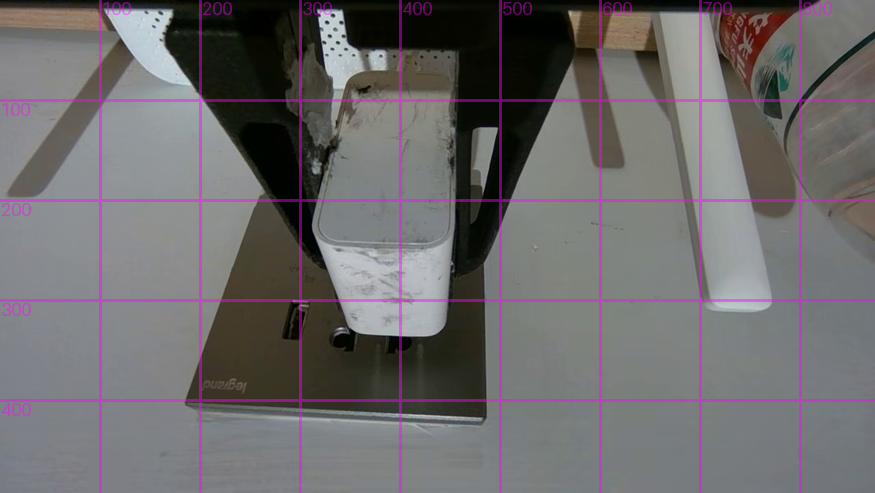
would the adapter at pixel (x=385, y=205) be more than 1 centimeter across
Yes.
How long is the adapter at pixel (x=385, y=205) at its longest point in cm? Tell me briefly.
Best guess, 7.3 centimeters.
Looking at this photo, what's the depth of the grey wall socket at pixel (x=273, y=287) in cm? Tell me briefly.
Maybe 14.7 centimeters.
